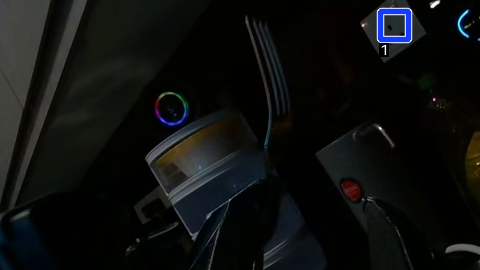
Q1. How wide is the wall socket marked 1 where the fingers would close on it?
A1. 3.1 in

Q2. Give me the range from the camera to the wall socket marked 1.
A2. 22.6 in

